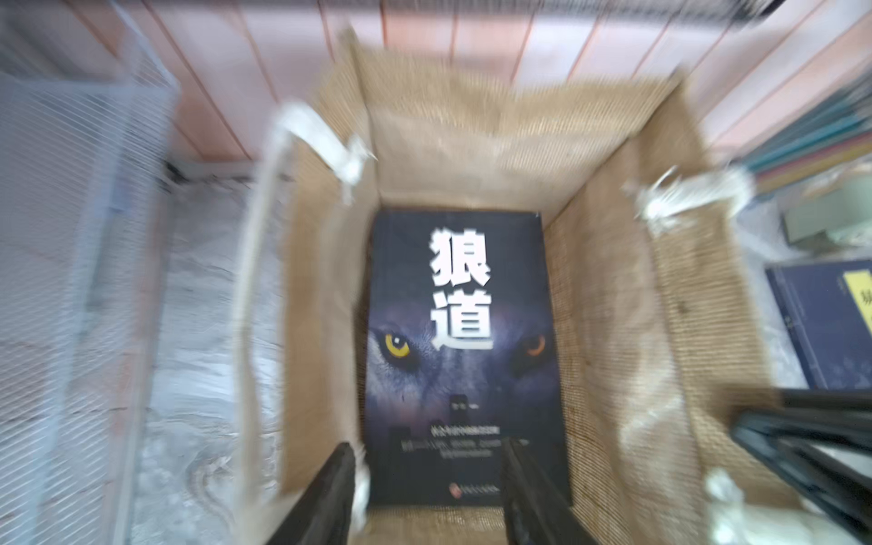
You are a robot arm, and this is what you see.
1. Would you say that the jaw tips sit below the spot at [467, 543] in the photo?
No
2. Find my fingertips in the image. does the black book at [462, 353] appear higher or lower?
Higher
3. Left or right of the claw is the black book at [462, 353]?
Right
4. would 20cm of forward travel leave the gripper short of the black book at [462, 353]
No
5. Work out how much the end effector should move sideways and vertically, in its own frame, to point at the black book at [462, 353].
2.6cm right; 6.9cm down
